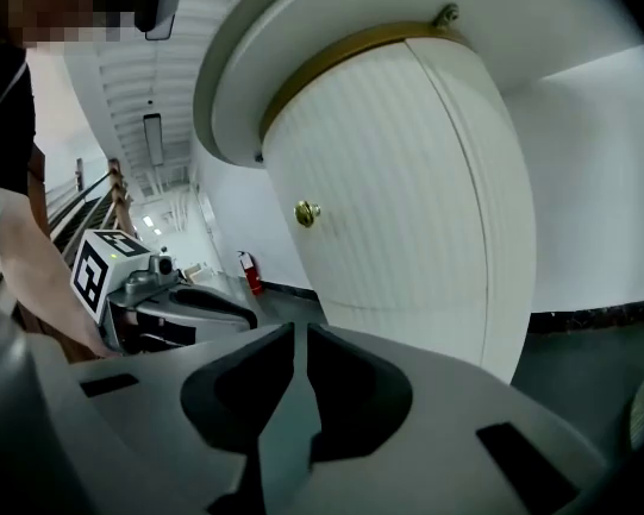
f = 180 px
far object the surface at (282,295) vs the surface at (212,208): surface at (212,208)
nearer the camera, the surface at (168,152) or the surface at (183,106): surface at (183,106)
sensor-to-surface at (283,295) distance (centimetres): 167
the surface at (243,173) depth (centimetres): 135
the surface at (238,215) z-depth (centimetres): 180
